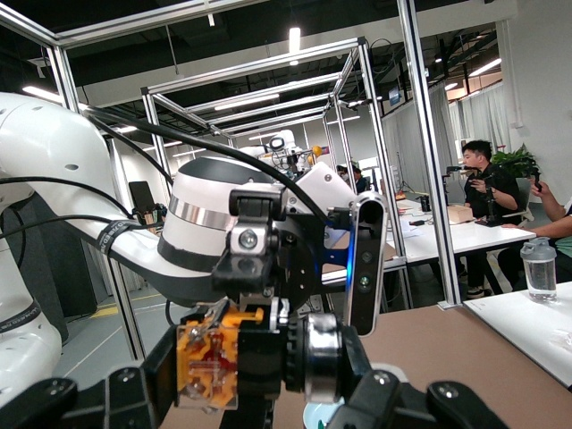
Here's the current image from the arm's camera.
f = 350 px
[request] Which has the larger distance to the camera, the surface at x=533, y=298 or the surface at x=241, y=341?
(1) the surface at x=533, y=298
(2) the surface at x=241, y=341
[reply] 1
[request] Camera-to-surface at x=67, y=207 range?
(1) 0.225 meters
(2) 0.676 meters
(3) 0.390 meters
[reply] 3
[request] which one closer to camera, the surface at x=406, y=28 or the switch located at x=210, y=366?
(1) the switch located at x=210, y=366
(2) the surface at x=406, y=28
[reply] 1
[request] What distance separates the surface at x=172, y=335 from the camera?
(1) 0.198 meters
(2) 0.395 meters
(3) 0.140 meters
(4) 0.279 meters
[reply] 3
